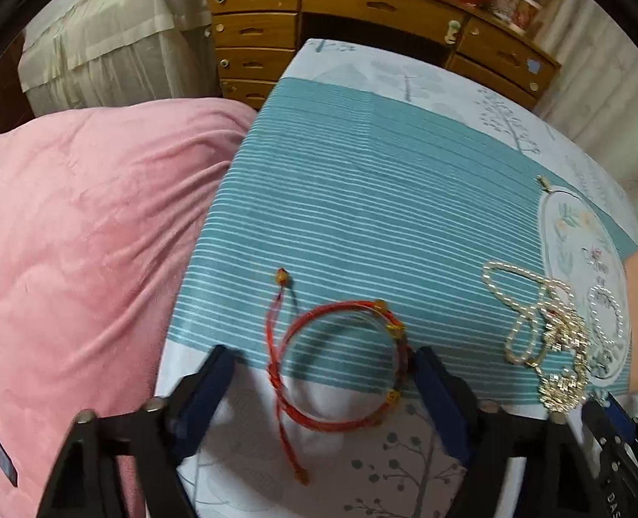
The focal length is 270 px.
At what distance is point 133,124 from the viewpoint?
13.93 inches

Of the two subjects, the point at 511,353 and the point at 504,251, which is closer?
the point at 511,353

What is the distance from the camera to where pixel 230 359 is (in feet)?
0.355

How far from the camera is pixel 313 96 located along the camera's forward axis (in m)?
0.197

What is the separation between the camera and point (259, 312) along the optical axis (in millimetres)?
125

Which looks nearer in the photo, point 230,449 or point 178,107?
point 230,449

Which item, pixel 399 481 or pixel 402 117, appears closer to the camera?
pixel 399 481

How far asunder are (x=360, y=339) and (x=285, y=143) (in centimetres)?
13.2

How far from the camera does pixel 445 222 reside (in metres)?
0.156

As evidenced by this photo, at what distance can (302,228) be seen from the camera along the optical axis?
14.5 centimetres

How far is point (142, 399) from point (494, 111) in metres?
0.523

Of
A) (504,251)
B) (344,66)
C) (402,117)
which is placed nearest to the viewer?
(504,251)

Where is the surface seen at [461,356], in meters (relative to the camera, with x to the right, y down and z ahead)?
(0.075, 0.050, 0.123)

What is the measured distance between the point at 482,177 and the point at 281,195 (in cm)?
15.3

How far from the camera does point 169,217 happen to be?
308 mm

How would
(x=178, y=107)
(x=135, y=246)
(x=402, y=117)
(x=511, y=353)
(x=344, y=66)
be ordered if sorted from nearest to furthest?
(x=511, y=353) → (x=402, y=117) → (x=344, y=66) → (x=135, y=246) → (x=178, y=107)

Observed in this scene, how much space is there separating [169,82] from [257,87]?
36.4 cm

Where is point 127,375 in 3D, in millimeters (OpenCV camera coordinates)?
(-220, 128, 232)

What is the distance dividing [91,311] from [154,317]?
0.087 metres

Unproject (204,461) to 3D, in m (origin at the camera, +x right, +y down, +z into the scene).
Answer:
(-0.055, 0.094, 0.093)

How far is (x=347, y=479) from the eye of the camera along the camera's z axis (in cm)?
9.5

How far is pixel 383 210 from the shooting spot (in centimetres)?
15.5

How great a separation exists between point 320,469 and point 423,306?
9.6cm
